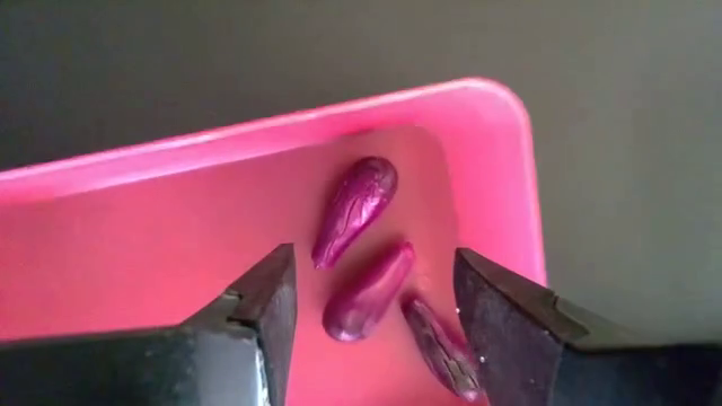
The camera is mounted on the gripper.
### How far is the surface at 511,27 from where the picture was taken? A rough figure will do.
It's roughly 7 inches from the lens.

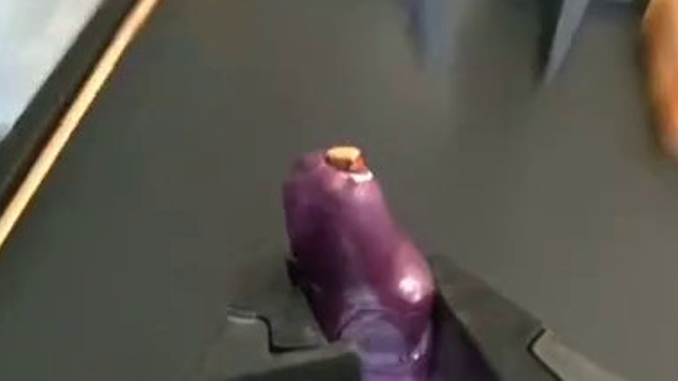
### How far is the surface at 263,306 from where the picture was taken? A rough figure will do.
It's roughly 3 inches from the lens.

